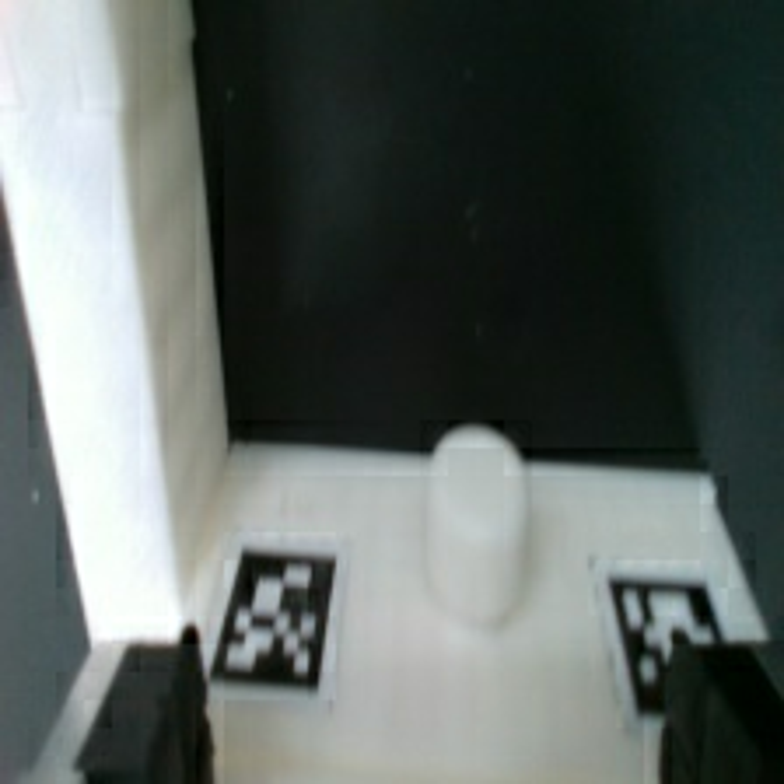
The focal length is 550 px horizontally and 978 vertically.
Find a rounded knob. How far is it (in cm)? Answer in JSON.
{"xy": [474, 526], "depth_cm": 10.1}
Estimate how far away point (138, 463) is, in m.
0.10
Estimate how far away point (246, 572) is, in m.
0.12
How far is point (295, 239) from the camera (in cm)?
11.7
